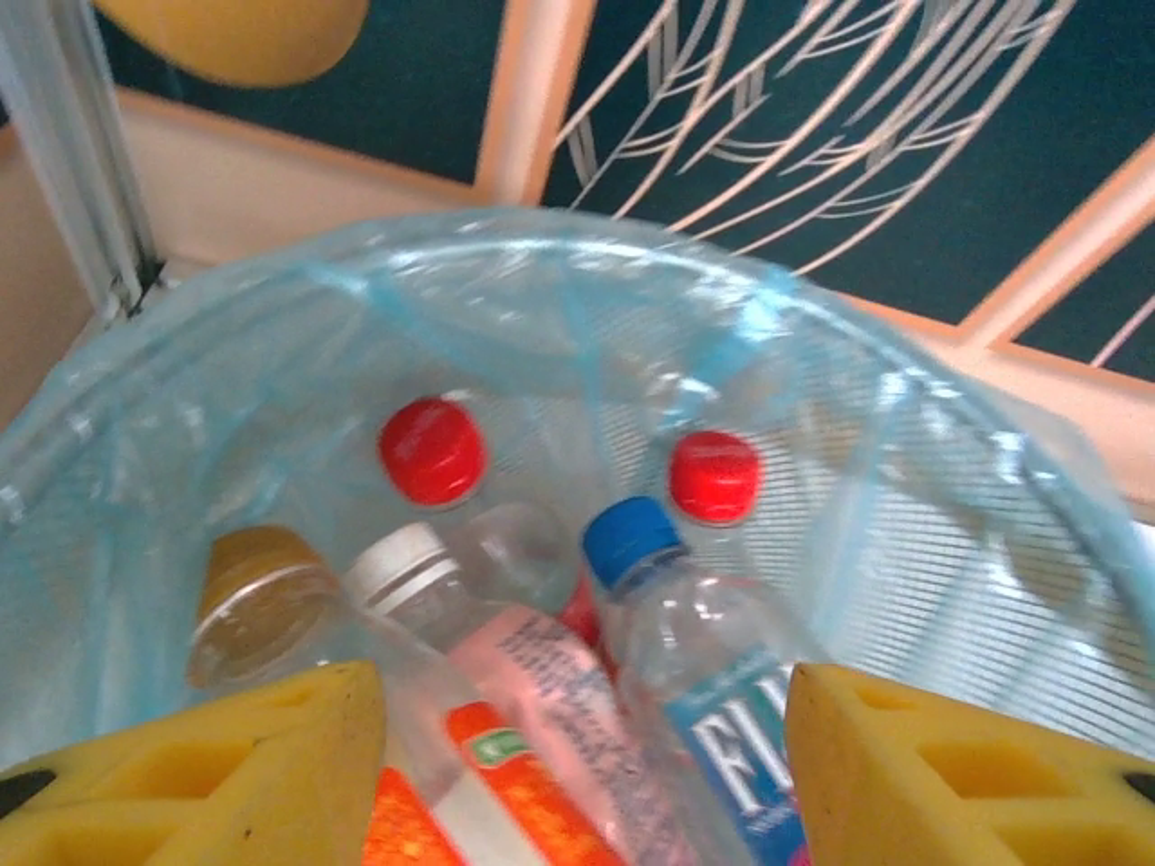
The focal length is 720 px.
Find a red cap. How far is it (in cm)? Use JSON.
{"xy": [430, 446], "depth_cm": 20.6}
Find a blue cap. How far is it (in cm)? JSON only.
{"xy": [632, 531], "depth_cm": 22.5}
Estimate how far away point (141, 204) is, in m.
0.48
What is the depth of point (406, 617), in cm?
20.3
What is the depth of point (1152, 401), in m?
0.55
